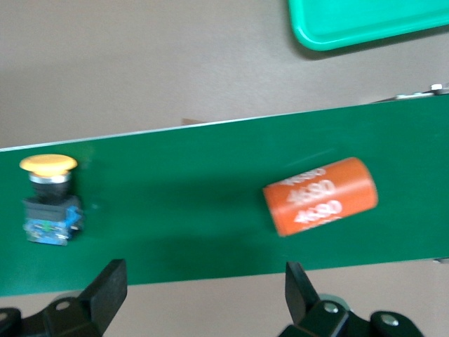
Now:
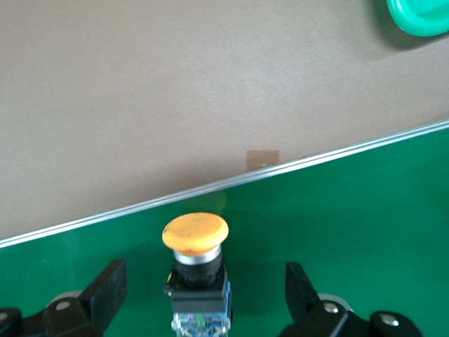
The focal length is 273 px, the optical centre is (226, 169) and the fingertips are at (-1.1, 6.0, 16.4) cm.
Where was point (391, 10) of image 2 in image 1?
[293, 28]
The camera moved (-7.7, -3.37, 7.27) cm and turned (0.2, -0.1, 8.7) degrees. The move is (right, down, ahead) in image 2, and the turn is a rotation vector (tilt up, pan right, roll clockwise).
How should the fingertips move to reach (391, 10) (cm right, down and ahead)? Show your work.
Same point in image 1: (293, 28)
Lens distortion: small
Without the rotation = (293, 28) rotated by (-0.2, 0.1, -8.7) degrees = (271, 21)
Disparity in x = 271 - 391 = -120 px
Pixels from centre = 271 - 226 = 45 px
Depth = (focal length * move right - pixels from centre * move ahead) / disparity = (273 * (-7.7) - 45 * 7.27) / (-120) = (-2102.1 - 327.15) / (-120) = -2429.25 / (-120) = 20.2 cm
Right of the camera: about 12.4 cm
Down from the camera: about -11.9 cm
From the fingertips = (right, down, depth) - fingertips = (12.4, -11.9, 20.2) - (-1.1, 6.0, 16.4) = (13.5, -17.9, 3.8) cm
Between the fingers? no
